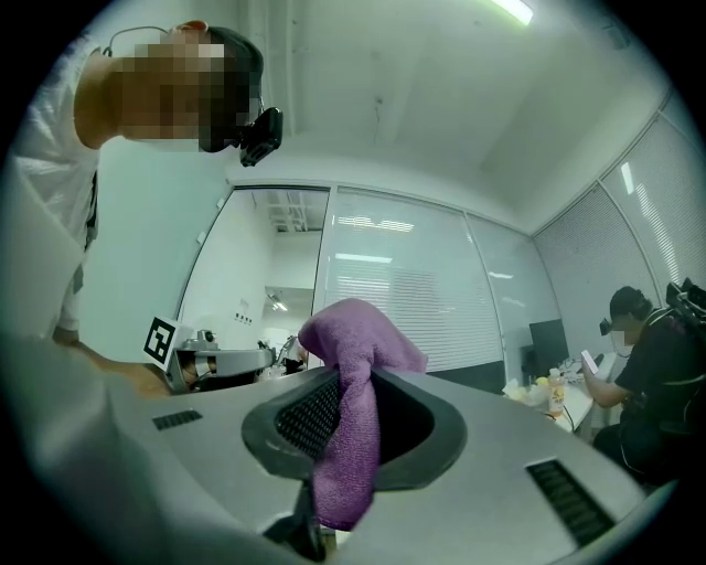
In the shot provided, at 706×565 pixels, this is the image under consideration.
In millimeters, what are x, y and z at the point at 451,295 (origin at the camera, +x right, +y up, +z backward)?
(671, -78, -1070)

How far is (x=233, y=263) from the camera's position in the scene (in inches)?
68.76

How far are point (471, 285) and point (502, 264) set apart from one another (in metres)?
0.602

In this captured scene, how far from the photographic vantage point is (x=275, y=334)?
312.4 centimetres

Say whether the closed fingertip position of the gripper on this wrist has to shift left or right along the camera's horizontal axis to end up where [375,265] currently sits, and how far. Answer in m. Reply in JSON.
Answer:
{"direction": "right", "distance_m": 0.137}

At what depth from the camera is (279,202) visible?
8.183 ft

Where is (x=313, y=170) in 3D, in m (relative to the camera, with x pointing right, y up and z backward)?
(-0.388, 1.056, -1.352)

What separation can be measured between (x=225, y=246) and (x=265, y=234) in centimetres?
119.4

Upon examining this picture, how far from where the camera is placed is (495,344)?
959mm

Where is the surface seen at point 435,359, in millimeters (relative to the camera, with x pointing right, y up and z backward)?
(461, -435, -866)

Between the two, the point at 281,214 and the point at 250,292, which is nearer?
the point at 250,292

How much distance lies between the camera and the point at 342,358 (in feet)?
0.332

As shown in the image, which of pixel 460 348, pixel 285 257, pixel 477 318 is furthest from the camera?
pixel 285 257

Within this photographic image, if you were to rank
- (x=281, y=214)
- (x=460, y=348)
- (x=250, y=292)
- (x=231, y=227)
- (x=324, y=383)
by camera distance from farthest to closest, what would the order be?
(x=281, y=214), (x=250, y=292), (x=231, y=227), (x=460, y=348), (x=324, y=383)

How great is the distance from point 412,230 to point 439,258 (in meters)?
0.317

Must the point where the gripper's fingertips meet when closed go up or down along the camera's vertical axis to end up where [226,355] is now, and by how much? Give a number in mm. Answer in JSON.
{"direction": "down", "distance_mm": 36}

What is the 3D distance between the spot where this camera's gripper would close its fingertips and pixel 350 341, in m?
0.015

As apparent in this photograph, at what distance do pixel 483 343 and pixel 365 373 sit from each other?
50.33 inches

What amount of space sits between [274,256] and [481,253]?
3.286 m

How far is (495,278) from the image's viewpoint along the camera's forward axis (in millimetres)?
1212

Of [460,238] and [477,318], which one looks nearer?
[477,318]

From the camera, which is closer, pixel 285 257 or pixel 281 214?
pixel 281 214

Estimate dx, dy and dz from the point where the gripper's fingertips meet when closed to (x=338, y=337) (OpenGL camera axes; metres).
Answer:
(-0.005, 0.017, -0.005)

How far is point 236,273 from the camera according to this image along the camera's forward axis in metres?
1.836

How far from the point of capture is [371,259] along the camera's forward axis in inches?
42.70

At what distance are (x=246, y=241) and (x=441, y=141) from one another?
319.5 centimetres

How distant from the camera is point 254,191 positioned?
1267mm
